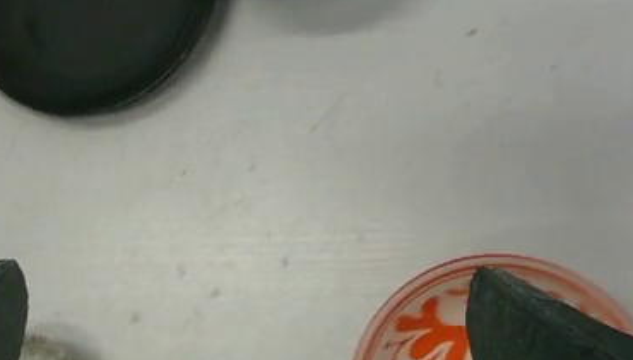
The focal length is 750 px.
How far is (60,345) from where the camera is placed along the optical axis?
1.231 feet

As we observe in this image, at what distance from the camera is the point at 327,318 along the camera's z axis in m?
0.357

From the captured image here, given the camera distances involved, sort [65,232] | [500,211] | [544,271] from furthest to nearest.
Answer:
[65,232]
[500,211]
[544,271]

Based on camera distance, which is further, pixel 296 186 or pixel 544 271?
pixel 296 186

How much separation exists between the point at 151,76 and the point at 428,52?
0.141 metres

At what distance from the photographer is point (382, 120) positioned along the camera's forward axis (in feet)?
1.224

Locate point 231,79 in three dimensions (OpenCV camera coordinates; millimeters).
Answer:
(-45, -53, 390)

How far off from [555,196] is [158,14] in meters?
0.223

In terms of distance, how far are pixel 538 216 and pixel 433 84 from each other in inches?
3.18

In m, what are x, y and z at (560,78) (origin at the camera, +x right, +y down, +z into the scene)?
(0.115, -0.048, 0.363)

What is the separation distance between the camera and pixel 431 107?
37.0 cm

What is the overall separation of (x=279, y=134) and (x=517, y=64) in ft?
0.397

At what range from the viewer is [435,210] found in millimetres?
360

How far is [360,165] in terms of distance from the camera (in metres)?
0.370

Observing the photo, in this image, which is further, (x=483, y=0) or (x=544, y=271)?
(x=483, y=0)

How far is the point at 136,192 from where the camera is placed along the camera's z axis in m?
0.385

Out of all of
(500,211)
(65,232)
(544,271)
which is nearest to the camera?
(544,271)

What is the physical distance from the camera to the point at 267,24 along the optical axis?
39.3 centimetres

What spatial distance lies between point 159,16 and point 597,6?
221mm

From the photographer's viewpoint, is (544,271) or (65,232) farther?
(65,232)

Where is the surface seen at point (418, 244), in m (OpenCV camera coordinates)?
(0.048, 0.031, 0.358)

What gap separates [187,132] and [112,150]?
4.3 cm

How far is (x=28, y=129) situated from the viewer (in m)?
0.403
